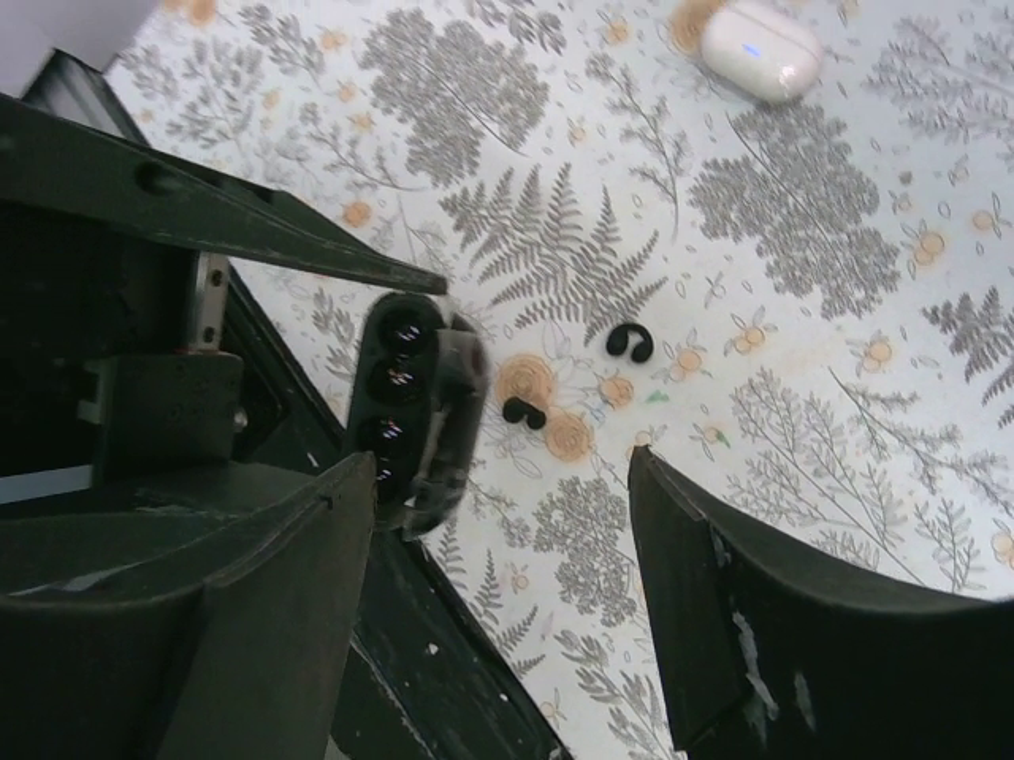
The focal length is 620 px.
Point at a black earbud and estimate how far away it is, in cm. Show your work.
Pixel: (518, 410)
Edges: (504, 405), (543, 425)
Size in the image = √((543 - 504)² + (425 - 405)²) = 44 px
Actual size ≈ 2.6 cm
Distance = focal length · actual size / size in the image = 620 · 2.6 / 44 = 36.6 cm
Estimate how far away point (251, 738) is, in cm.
8.0
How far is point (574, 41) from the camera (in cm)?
38.9
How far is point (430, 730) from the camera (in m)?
0.382
